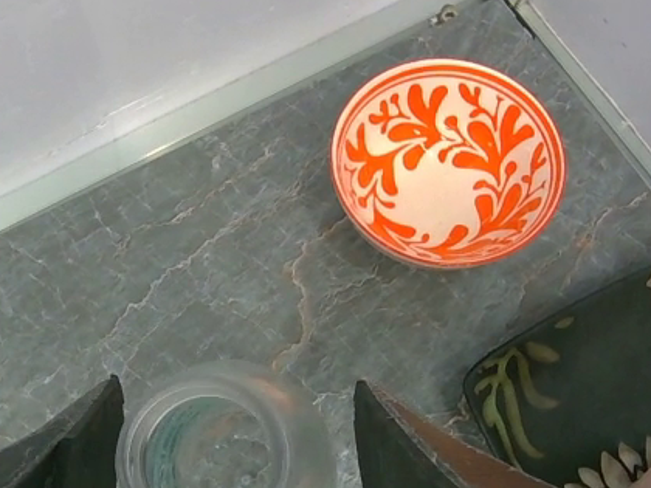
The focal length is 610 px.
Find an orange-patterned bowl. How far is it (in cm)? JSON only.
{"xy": [448, 157], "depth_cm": 34.3}
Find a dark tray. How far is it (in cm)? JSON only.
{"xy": [622, 389], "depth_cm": 31.0}
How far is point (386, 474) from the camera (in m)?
0.116
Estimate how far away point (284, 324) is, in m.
0.341
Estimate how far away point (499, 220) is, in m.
0.320
